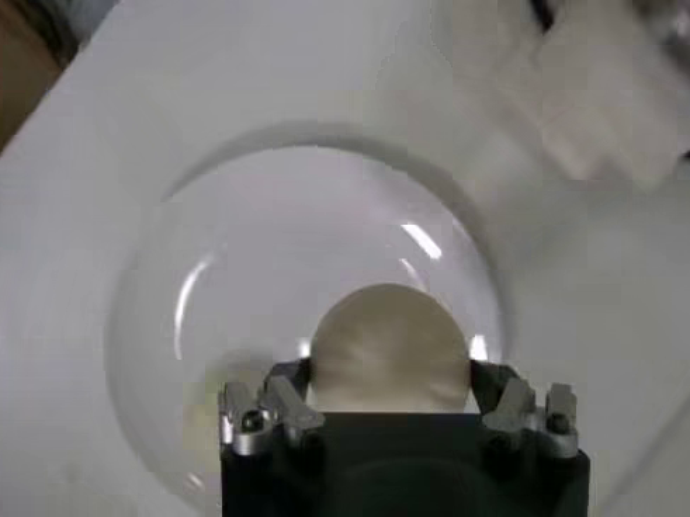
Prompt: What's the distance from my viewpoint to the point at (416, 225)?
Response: Close to 371 millimetres.

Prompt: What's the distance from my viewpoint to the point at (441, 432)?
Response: Close to 157 millimetres.

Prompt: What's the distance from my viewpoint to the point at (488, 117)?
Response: Close to 385 millimetres.

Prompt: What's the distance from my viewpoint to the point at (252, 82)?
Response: Close to 372 millimetres.

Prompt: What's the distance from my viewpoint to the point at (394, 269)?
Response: Close to 389 millimetres.

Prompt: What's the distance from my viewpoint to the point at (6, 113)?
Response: Close to 1033 millimetres.

